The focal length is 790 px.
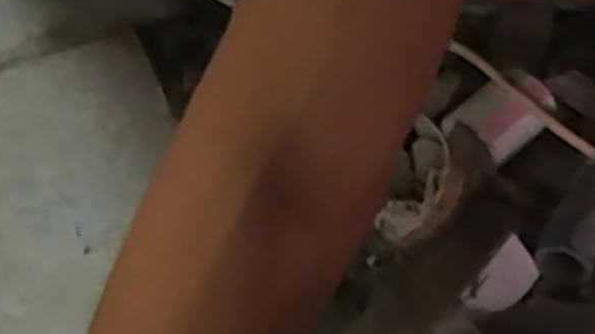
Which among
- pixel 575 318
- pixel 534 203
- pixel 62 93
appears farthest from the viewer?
pixel 62 93

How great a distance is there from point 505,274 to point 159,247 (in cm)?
26.3

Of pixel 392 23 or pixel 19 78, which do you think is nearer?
pixel 392 23

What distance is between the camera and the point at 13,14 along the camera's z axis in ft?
1.947

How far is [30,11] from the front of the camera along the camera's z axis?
1.959 ft

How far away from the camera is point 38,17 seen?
59.4 cm

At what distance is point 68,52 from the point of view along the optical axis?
57.9 centimetres

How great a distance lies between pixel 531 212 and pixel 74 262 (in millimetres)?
283

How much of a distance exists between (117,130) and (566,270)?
0.989ft

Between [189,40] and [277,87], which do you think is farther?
[189,40]

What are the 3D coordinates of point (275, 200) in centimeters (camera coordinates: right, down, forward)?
(-0.7, 1.1, 25.5)

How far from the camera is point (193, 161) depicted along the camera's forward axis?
0.851 ft

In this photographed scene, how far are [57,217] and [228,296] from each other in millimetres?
280

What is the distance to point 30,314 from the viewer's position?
1.525 feet

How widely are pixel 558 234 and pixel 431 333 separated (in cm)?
9.3

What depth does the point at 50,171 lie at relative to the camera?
1.716 ft

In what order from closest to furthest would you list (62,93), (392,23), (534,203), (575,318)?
(392,23)
(575,318)
(534,203)
(62,93)

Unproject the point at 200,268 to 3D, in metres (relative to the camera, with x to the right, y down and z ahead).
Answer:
(-0.030, 0.032, 0.249)

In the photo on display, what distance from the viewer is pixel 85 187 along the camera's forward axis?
516mm

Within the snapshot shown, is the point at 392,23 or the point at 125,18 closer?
the point at 392,23

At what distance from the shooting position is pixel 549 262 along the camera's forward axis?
1.512 feet

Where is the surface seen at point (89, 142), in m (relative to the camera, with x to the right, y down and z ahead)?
(-0.140, -0.016, 0.536)
